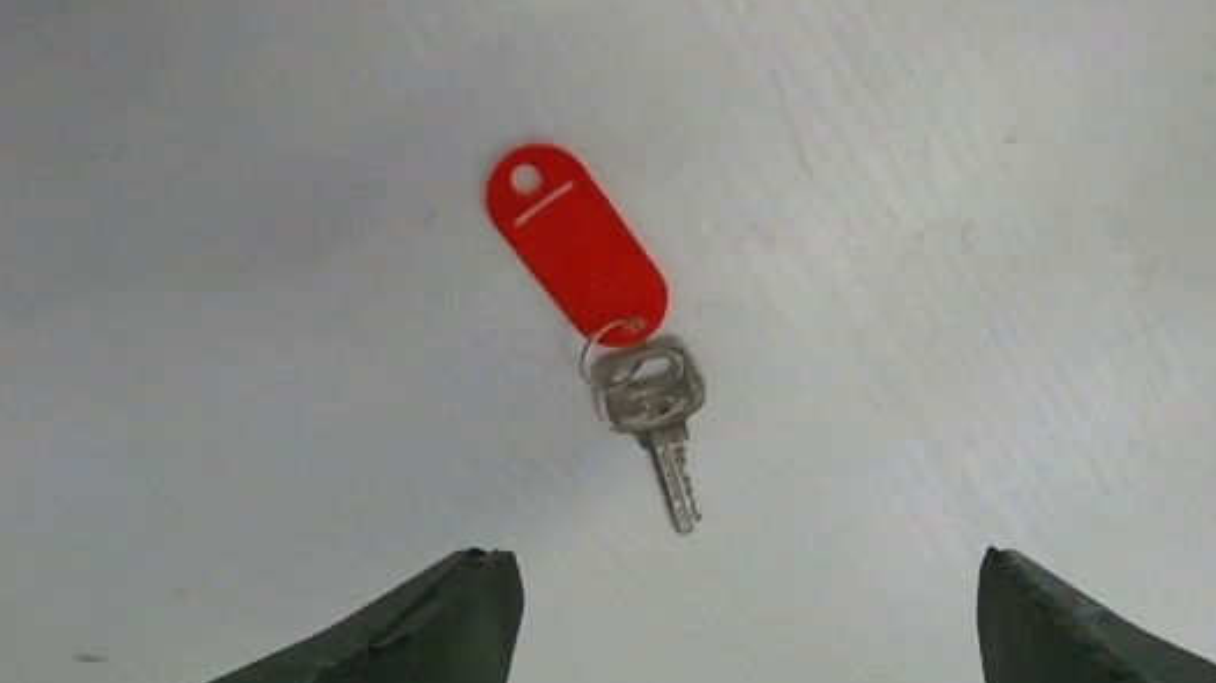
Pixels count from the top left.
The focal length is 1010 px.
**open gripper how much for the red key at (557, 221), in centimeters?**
I'd estimate 2.1 centimeters.

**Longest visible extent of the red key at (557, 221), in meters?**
That's around 0.049 meters.

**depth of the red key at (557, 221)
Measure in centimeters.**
About 21.2 centimeters from the camera.

